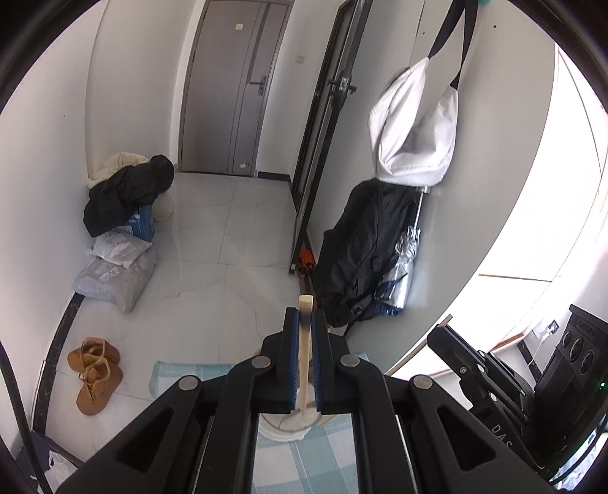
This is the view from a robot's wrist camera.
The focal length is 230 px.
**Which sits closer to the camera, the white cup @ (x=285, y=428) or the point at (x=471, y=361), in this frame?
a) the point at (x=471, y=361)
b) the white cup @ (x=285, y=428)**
a

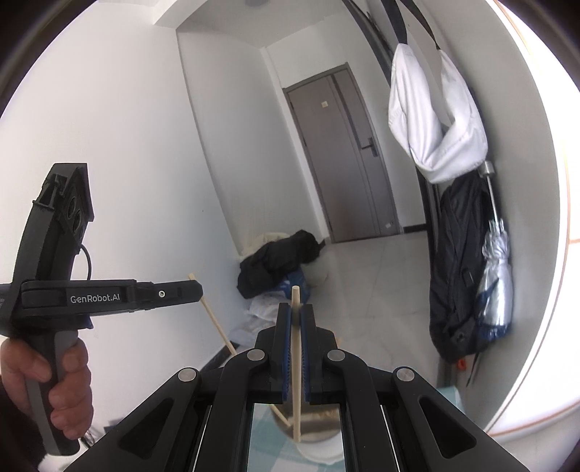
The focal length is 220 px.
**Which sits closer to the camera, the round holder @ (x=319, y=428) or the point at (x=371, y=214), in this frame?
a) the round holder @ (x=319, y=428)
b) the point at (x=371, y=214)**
a

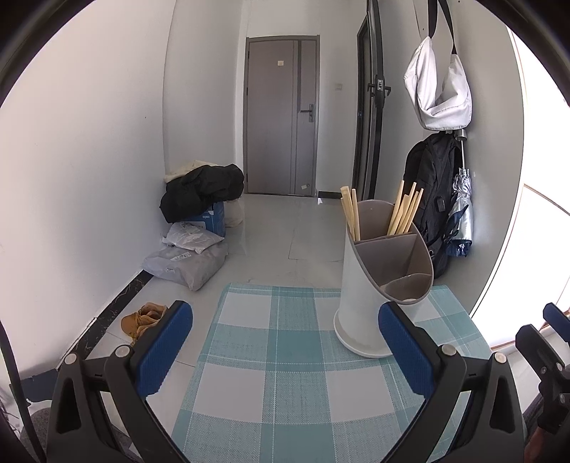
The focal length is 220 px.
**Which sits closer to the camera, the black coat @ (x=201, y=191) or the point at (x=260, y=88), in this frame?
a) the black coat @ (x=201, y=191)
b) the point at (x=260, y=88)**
a

